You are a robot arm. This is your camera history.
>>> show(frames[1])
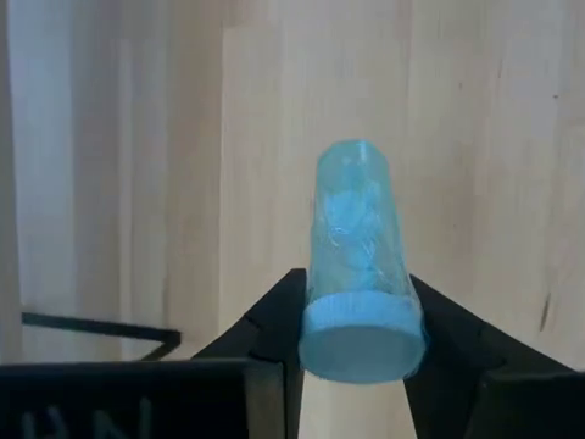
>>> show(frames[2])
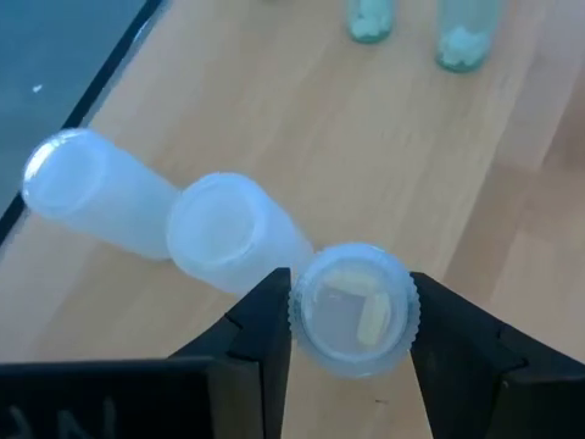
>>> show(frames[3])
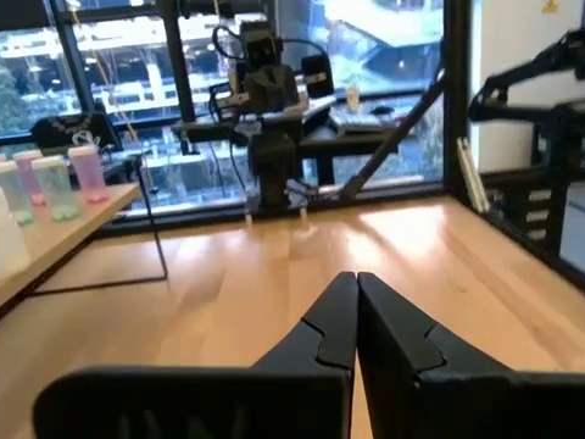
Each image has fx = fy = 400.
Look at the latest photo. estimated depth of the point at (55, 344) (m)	0.472
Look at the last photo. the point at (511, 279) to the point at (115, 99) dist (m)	3.591
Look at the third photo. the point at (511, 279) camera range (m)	0.453
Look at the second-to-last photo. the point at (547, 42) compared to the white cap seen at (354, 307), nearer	white cap seen at (354, 307)
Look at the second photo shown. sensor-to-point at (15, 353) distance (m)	0.185
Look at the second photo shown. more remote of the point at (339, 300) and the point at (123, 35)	point at (123, 35)
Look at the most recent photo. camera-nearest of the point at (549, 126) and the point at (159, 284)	point at (159, 284)
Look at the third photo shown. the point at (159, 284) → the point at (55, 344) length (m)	0.145
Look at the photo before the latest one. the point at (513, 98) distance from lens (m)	0.161
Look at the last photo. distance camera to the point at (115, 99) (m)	3.405
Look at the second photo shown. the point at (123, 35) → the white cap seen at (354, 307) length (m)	1.899
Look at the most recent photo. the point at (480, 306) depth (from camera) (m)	0.415
